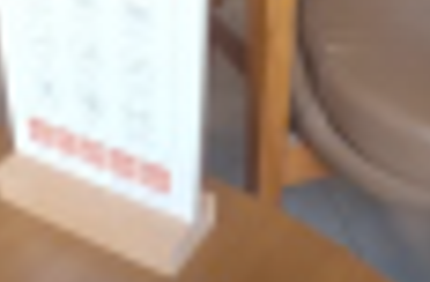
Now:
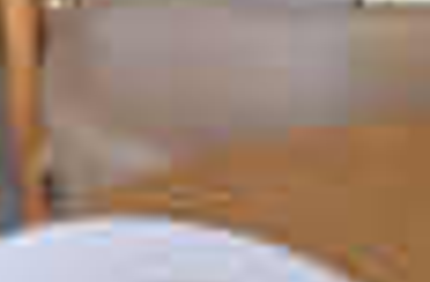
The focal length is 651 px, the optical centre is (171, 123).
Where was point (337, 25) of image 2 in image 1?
out of view
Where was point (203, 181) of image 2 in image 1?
out of view
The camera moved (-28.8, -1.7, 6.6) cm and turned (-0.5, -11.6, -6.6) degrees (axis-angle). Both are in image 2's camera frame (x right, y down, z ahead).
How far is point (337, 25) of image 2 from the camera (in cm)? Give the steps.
In image 1: out of view, so can't triangulate
Depth by eye: about 64.7 cm
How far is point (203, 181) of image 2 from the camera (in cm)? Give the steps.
In image 1: out of view, so can't triangulate
Depth by eye: about 30.3 cm
